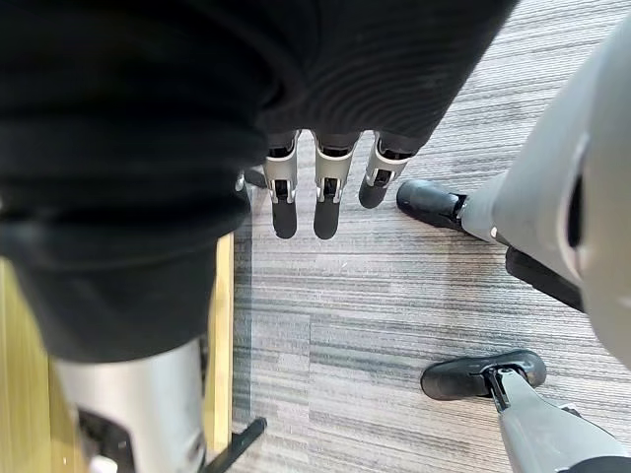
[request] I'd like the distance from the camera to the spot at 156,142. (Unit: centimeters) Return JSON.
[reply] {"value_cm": 4.2}
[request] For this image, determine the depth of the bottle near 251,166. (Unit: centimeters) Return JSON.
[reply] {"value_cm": null}
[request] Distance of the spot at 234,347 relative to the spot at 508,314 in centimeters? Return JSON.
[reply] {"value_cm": 53.9}
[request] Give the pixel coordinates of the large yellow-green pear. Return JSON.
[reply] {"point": null}
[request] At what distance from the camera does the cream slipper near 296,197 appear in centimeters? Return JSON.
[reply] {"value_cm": null}
